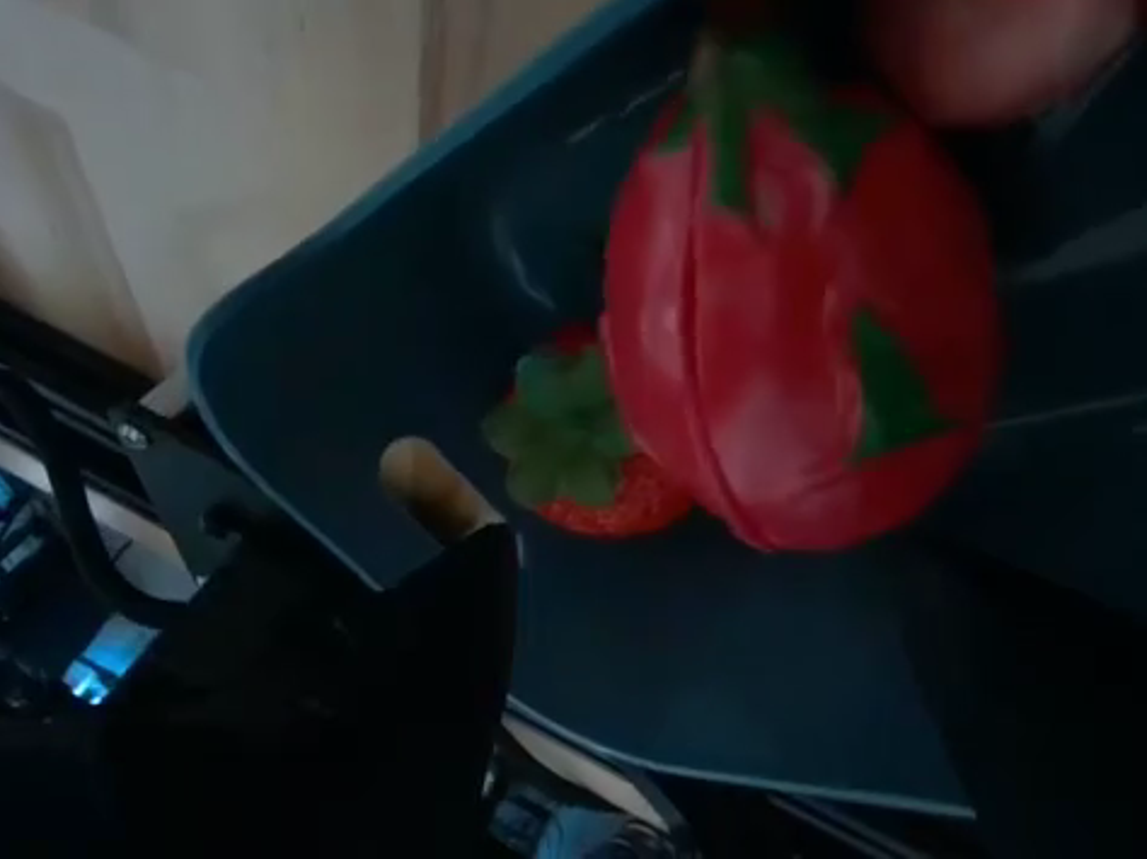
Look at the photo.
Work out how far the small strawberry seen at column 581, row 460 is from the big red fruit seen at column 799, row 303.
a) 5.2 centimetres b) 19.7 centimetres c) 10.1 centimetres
a) 5.2 centimetres
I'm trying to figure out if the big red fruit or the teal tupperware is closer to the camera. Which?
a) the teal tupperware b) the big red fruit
b) the big red fruit
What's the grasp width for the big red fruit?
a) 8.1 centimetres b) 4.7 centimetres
b) 4.7 centimetres
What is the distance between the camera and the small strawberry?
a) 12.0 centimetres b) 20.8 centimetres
a) 12.0 centimetres
